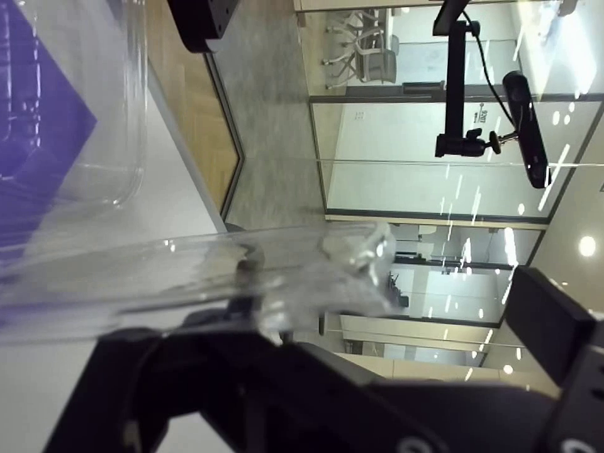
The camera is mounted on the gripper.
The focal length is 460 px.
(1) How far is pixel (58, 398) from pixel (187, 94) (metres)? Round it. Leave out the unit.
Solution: 1.9
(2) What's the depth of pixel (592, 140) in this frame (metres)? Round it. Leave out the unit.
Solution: 4.0
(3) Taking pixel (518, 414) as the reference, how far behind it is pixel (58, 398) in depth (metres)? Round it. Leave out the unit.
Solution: 0.2
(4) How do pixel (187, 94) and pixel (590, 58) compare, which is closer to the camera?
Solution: pixel (187, 94)
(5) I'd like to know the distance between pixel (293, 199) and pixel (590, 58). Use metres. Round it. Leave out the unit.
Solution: 2.7
